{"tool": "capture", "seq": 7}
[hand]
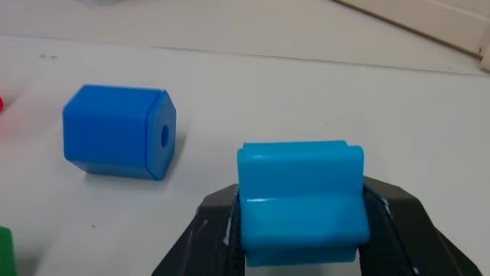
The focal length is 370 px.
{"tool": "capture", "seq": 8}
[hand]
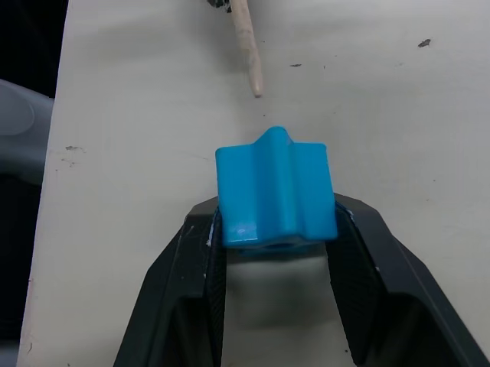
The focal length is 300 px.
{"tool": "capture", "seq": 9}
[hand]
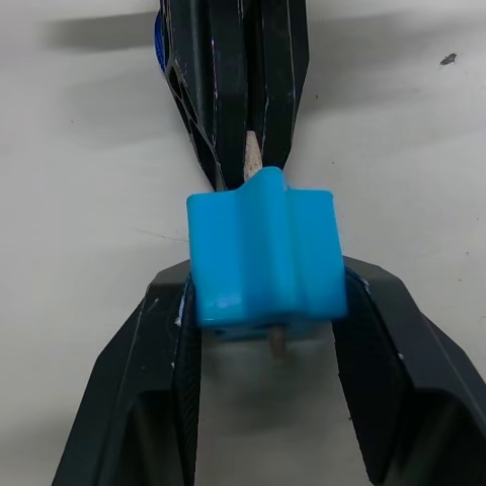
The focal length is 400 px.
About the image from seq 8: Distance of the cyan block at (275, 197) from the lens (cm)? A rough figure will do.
7 cm

